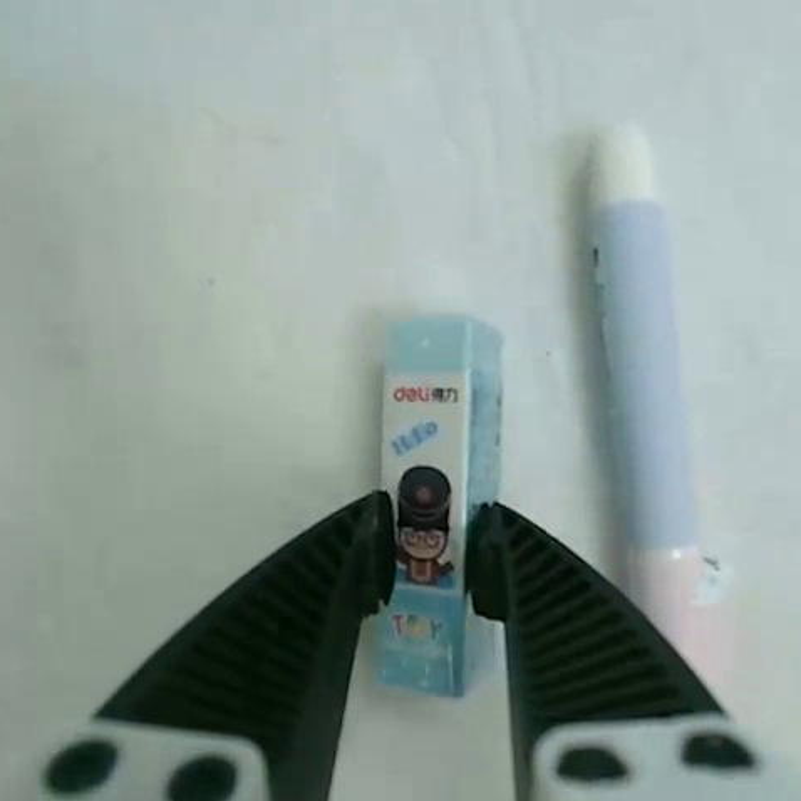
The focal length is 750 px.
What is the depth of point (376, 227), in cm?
15.7
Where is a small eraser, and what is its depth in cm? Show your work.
Pixel: (444, 359)
Edge pixels: (434, 692), (444, 315)
Span in pixels = √((444 - 434)² + (692 - 315)²) = 377 px
Real span ≈ 6.7 cm
Distance from the camera = focal length × real span / span in pixels = 750 × 6.7 / 377 = 13.3 cm
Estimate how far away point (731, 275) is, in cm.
14.9
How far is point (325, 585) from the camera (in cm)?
10.6
